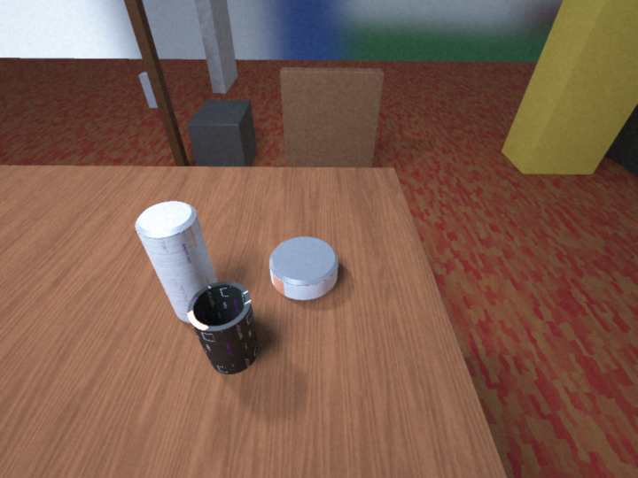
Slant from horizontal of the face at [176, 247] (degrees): 90
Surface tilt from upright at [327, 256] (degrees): 90
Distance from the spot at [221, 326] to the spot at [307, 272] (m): 0.131
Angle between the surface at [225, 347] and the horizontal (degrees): 89
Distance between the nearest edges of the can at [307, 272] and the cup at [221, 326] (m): 0.058
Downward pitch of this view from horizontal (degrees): 41
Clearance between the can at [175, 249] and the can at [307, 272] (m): 0.062
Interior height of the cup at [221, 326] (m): 0.073
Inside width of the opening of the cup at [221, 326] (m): 0.045
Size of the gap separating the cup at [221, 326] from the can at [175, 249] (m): 0.024
